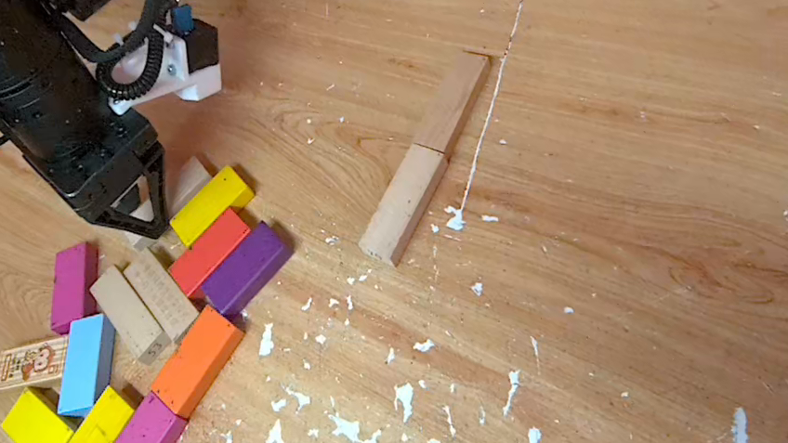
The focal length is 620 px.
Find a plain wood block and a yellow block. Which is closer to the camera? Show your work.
Plain wood block: at (396, 219), depth ~ 39.8 cm
Yellow block: at (229, 192), depth ~ 45.7 cm
Compare the depths: 39.8 < 45.7
Closer: plain wood block
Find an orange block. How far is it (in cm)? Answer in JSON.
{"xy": [210, 339], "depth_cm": 40.1}
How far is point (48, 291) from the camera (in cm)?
49.0
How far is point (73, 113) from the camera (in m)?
0.379
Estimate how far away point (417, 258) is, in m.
0.393
